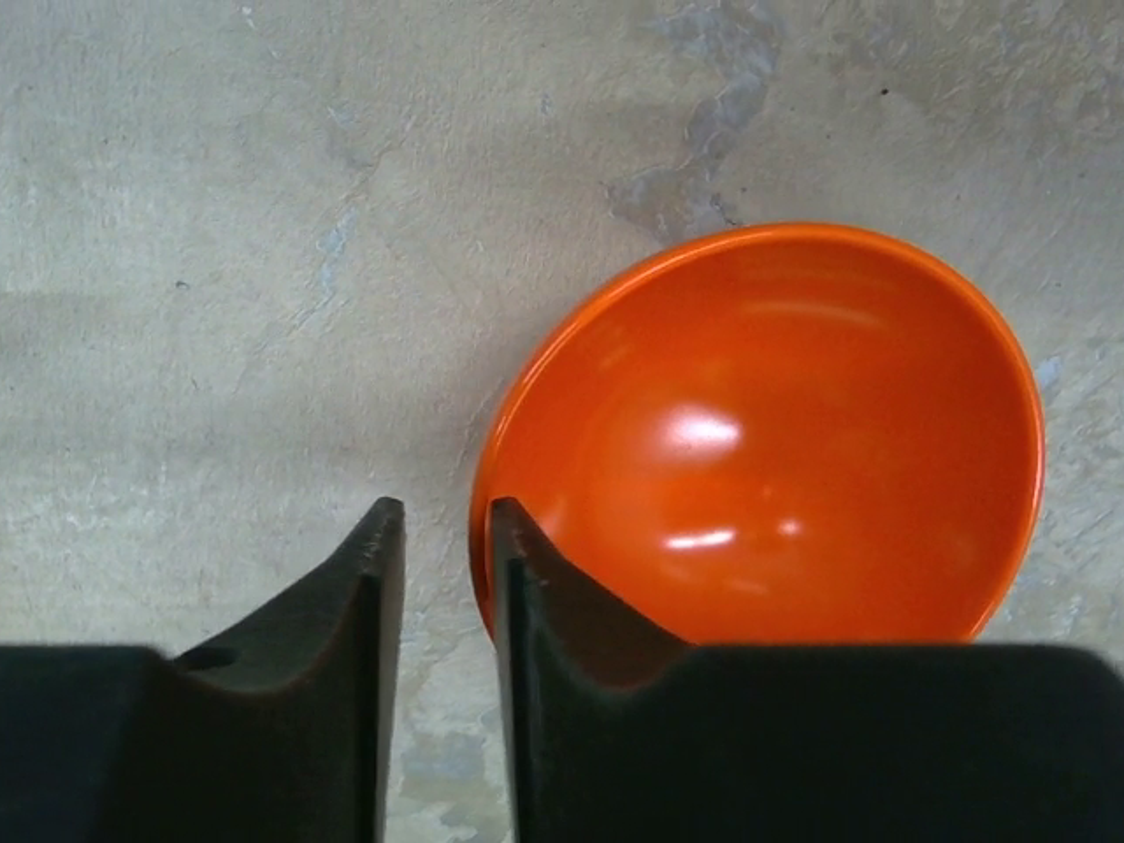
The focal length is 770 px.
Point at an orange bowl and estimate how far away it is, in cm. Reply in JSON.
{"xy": [764, 446], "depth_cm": 17.4}
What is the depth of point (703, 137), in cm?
17.6
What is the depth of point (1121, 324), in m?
0.199
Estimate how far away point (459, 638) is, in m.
0.212
